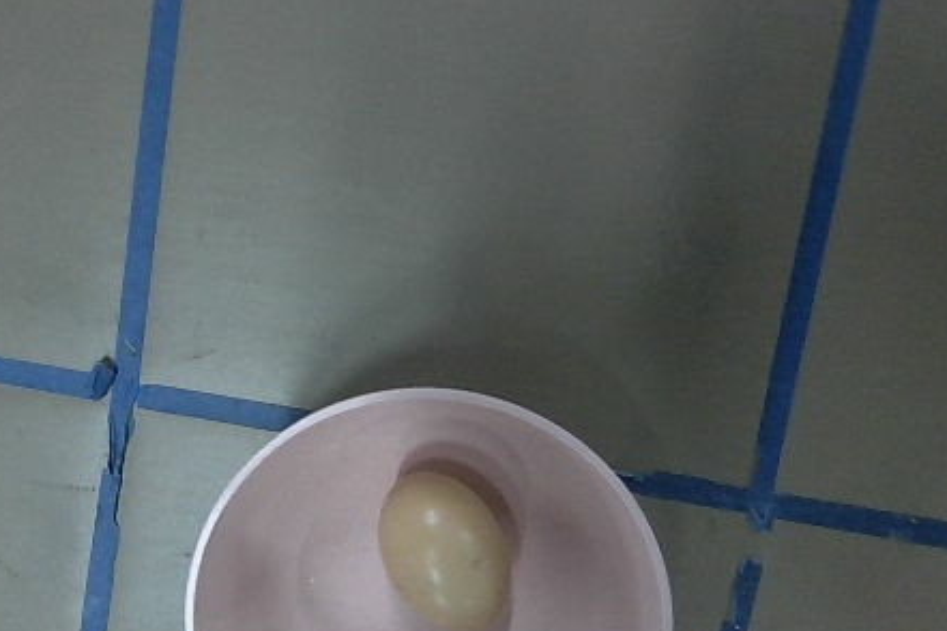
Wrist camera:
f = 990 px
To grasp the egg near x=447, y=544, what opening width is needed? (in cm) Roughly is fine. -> 4
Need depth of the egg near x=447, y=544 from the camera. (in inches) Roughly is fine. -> 14
